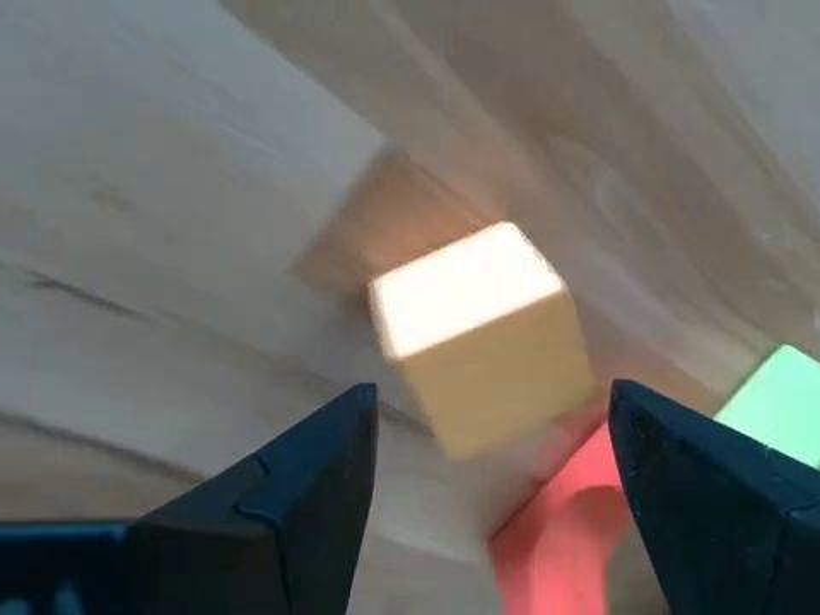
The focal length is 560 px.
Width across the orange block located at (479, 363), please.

3.1 cm.

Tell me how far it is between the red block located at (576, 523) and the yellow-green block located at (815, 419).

6.9 cm.

